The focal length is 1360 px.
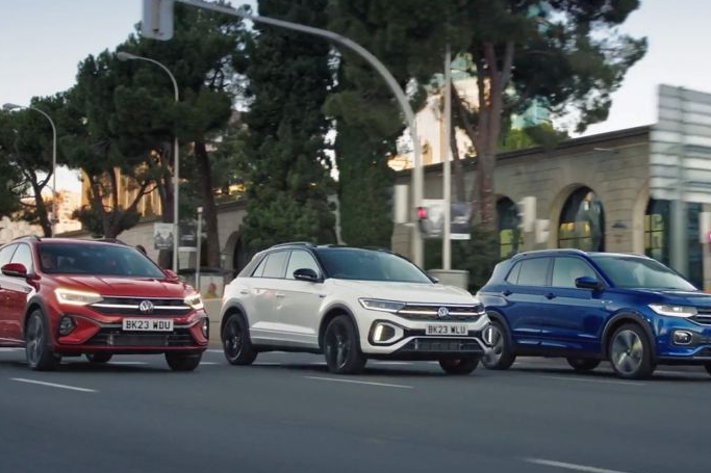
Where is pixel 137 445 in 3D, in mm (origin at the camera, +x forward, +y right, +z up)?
(8456, -1353, -1301)

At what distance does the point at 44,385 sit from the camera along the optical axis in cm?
1325

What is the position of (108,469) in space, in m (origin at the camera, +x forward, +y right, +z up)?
(7.41, -1.34, -1.27)

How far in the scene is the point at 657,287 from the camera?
1724 cm

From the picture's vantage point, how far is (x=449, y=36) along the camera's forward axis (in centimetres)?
3447

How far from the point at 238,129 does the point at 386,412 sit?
154 ft

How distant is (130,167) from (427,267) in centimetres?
2160

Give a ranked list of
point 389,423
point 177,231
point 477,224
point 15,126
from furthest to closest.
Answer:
point 15,126, point 177,231, point 477,224, point 389,423

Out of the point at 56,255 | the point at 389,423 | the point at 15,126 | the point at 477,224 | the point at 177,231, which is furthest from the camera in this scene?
the point at 15,126

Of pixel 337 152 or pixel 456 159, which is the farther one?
pixel 337 152

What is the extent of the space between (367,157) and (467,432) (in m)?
37.6

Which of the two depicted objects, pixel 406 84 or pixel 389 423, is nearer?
pixel 389 423

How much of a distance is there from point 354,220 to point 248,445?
38.8 meters

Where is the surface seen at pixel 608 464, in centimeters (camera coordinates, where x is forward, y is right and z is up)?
(784, 146, -132)

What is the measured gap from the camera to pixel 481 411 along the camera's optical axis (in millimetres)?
11174

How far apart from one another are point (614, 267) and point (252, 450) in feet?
33.4

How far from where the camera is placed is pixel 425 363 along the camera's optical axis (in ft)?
67.2

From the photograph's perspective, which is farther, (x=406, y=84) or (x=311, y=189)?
(x=311, y=189)

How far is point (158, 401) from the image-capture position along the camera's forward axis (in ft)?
37.8

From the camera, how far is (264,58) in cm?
5118

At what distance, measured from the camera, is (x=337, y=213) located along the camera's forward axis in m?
51.5

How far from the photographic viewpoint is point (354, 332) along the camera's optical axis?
51.7 feet

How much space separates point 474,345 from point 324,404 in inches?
183
